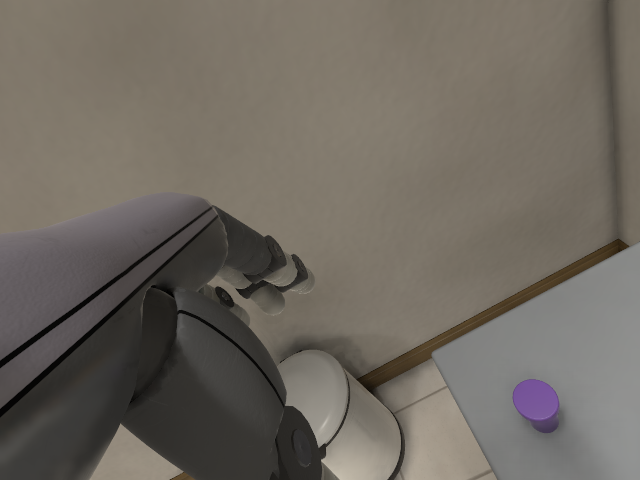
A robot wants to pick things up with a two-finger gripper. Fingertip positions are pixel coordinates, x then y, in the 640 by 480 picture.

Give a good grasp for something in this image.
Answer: [[504, 423], [582, 407]]

